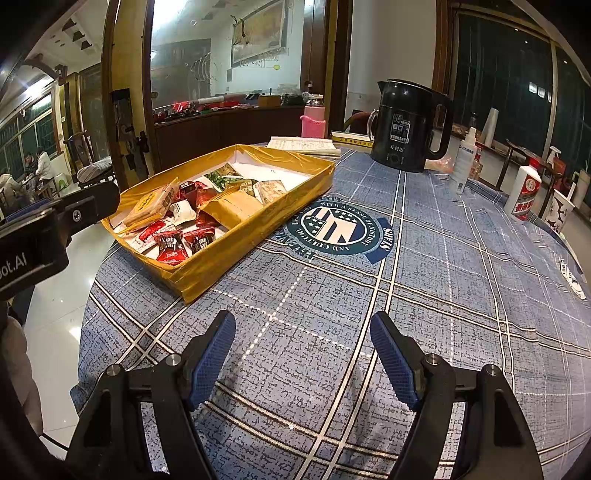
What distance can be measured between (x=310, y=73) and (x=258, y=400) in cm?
196.8

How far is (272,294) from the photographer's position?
194 millimetres

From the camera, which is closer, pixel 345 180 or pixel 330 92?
pixel 345 180

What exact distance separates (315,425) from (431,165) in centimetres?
69.1

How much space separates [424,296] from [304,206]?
0.648 ft

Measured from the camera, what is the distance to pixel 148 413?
99 mm

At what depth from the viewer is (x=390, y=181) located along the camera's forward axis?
433mm

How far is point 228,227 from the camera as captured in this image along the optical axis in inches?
9.52

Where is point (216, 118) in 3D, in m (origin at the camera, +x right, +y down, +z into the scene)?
(-0.508, -0.815, 1.120)

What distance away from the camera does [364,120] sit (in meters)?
1.611

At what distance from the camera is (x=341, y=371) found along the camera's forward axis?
144 millimetres

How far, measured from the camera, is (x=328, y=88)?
1.429 m

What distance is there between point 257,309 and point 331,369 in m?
0.075

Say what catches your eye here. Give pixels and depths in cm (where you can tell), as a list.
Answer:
- white spray bottle [463, 162]: 40.0 cm
- tray [221, 247]: 18.4 cm
- pink-sleeved bottle [314, 117]: 64.7 cm
- white liquor bottle [522, 192]
- paper cup [559, 210]
- black electric kettle [409, 125]: 43.9 cm

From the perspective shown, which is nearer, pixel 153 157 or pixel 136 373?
pixel 136 373

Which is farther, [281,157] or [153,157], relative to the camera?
[153,157]

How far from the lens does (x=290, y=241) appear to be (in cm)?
24.8

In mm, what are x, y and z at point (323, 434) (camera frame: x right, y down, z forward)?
(14, 112, 108)
